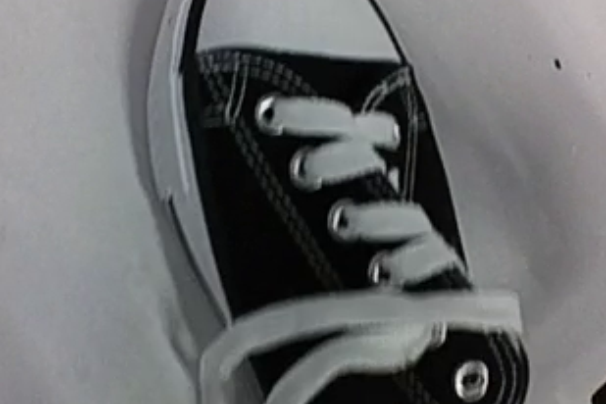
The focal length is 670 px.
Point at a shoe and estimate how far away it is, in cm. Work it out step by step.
Location: (301, 179)
Opposite edges: (204, 353), (514, 300)
Apparent size = sqrt((514 - 204)^2 + (353 - 300)^2) = 314 px
Actual size ≈ 8.1 cm
Distance from the camera = focal length * actual size / apparent size = 670 * 8.1 / 314 = 17.3 cm
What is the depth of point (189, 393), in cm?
18.1
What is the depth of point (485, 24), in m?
0.276
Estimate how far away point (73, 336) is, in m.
0.170
